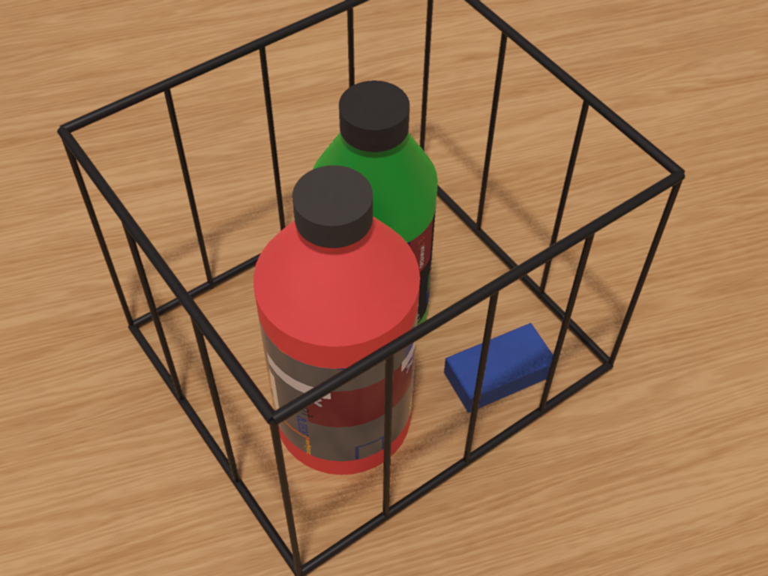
Prompt: Measure the straight-line distance from the block at (505, 368) to the spot at (475, 451).
(1) 1.0 centimetres
(2) 0.5 centimetres
(3) 4.6 centimetres
(4) 2.1 centimetres
Response: (3) 4.6 centimetres

Prompt: Quick one: depth of the spot at (475, 451)?
(1) 26.2 centimetres
(2) 47.9 centimetres
Response: (2) 47.9 centimetres

Prompt: Can you measure the bottle at (336, 320) to the spot at (27, 412)?
(1) 32.4 centimetres
(2) 51.2 centimetres
(3) 13.0 centimetres
(4) 20.5 centimetres
Response: (4) 20.5 centimetres

Prompt: The bottle at (336, 320) and the spot at (382, 416): which of them is farther from the lens?
(1) the spot at (382, 416)
(2) the bottle at (336, 320)
Response: (1) the spot at (382, 416)

Prompt: how far away is the block at (505, 368) from the camera in this shot
(1) 106.9 centimetres
(2) 49.5 centimetres
(3) 230.9 centimetres
Response: (2) 49.5 centimetres

Prompt: What's the distance from my viewpoint to the spot at (355, 73)?
(1) 64.7 centimetres
(2) 41.7 centimetres
Response: (1) 64.7 centimetres

Prompt: Work out how far the spot at (592, 45) is from the camera's viewpoint.
(1) 124.4 centimetres
(2) 66.6 centimetres
Response: (2) 66.6 centimetres

